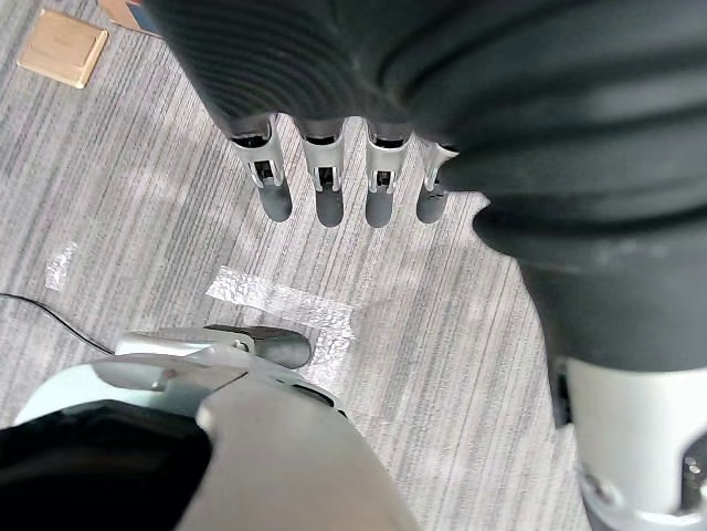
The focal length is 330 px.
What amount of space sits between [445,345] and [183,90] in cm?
64.0

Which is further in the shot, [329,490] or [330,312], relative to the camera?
[330,312]

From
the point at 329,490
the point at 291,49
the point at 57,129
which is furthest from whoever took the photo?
the point at 57,129

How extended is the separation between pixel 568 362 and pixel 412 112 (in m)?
0.06

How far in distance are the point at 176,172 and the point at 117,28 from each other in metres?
0.26

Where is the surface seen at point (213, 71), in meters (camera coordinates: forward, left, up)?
(0.082, 0.037, 0.051)

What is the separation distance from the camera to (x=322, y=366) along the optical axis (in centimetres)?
58.1

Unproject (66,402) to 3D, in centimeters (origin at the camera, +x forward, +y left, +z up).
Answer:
(12.4, 11.1, -4.7)

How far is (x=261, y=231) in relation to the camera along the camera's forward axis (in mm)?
579

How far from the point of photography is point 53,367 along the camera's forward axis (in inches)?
20.83

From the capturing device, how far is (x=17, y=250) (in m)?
0.53

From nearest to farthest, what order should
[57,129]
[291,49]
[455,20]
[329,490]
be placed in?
[455,20] < [291,49] < [329,490] < [57,129]

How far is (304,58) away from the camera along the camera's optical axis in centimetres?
7.1

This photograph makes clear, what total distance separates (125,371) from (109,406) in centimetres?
1.6

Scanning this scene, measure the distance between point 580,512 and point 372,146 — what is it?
0.82m

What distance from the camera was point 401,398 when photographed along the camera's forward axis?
1.954ft

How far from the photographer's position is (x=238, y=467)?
9.8 cm

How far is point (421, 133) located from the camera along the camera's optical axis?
0.07 meters

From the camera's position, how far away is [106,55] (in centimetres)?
55.5

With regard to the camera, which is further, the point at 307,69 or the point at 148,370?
the point at 148,370

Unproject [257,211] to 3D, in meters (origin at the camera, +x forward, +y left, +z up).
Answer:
(0.581, 0.185, 0.112)

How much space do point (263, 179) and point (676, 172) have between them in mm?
145

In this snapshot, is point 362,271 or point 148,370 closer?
point 148,370
